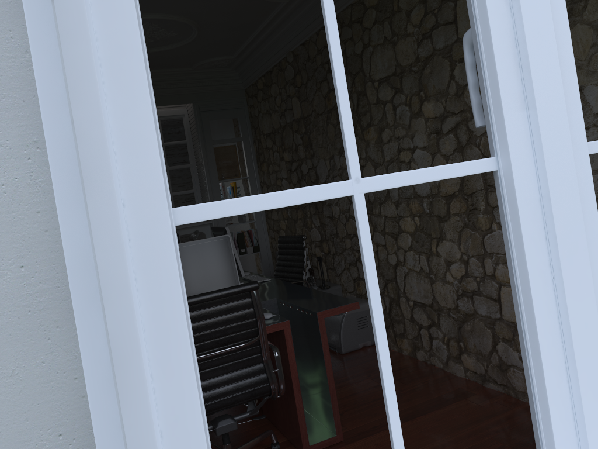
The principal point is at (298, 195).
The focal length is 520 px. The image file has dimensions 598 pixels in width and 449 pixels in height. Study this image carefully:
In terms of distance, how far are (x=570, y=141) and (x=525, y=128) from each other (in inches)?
3.5

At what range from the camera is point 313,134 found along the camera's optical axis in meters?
4.96

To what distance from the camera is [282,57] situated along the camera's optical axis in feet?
17.5

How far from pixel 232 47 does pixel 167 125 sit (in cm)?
160

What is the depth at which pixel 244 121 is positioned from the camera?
21.5 feet

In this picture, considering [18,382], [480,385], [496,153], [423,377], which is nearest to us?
[18,382]

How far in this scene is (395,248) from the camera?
3.97 meters

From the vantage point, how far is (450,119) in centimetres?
319

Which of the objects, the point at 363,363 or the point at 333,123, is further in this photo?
the point at 333,123

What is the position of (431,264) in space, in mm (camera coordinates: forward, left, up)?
(3586, -917, -478)

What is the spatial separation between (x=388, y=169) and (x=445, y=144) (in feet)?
2.30

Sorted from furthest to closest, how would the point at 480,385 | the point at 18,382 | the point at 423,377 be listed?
1. the point at 423,377
2. the point at 480,385
3. the point at 18,382

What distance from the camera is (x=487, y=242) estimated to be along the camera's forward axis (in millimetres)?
3057

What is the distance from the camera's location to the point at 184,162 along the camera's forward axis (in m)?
6.59

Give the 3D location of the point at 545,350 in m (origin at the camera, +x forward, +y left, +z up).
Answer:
(0.85, -0.41, -0.25)

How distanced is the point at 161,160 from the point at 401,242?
11.2 feet

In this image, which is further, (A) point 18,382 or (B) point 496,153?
(B) point 496,153

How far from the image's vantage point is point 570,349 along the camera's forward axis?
2.82 feet

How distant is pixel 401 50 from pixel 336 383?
7.82ft

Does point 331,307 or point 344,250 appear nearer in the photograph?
point 331,307

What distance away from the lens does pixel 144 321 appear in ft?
1.98

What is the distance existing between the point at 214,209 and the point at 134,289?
0.14m

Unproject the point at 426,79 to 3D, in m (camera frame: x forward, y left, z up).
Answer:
(3.35, -0.82, 0.75)
